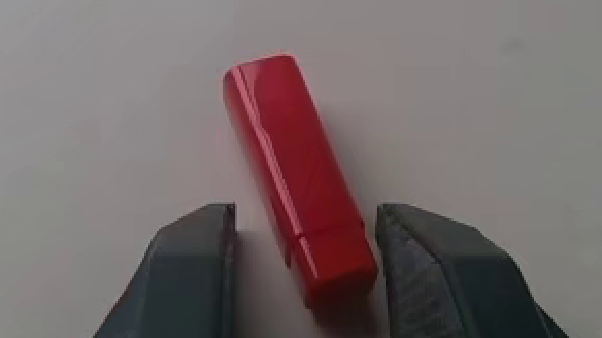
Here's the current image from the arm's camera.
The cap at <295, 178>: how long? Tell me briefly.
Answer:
Probably 33 millimetres.
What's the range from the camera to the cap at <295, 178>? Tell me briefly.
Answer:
Roughly 99 millimetres.
